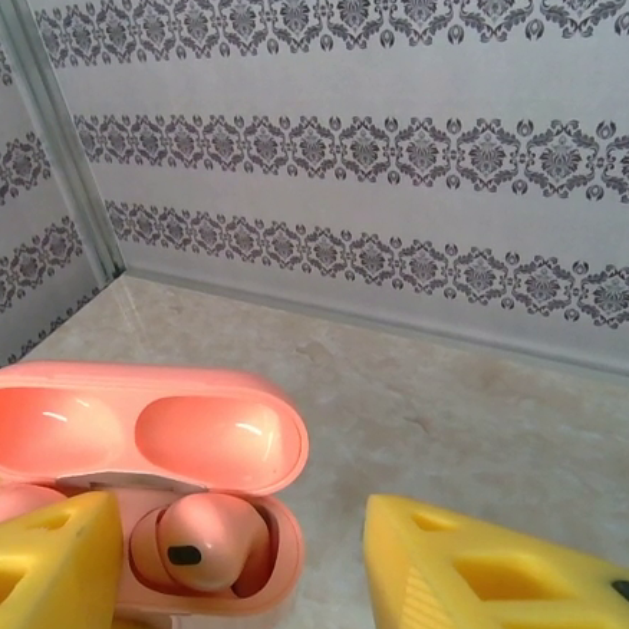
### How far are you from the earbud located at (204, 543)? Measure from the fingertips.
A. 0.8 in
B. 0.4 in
B.

